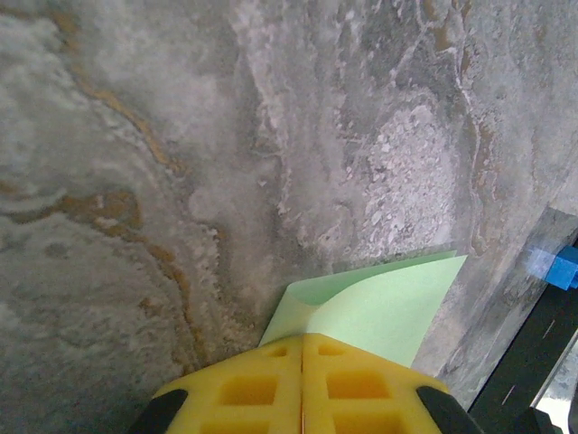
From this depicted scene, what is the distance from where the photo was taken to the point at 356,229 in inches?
3.52

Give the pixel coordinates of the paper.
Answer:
(388, 307)

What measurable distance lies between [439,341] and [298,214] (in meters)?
0.150

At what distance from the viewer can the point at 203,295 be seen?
6.5cm

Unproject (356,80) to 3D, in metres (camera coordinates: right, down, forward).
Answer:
(0.012, -0.027, 0.068)

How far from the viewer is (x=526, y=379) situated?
1.161ft

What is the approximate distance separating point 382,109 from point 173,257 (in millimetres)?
53

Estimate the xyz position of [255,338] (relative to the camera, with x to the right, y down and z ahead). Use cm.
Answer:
(-0.9, 2.7, 8.0)

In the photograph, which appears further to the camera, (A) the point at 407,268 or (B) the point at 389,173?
(A) the point at 407,268

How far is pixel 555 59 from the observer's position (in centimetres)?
13.3

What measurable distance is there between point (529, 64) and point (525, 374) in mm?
353

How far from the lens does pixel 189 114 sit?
0.163 ft

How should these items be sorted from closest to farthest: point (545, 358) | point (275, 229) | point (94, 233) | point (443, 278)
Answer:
point (94, 233) → point (275, 229) → point (443, 278) → point (545, 358)

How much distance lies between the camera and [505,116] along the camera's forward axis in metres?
0.124

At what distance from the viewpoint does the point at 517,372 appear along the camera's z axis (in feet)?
1.182

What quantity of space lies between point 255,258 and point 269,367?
23 mm

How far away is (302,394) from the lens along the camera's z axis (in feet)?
0.202

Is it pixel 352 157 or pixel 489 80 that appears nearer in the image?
pixel 352 157
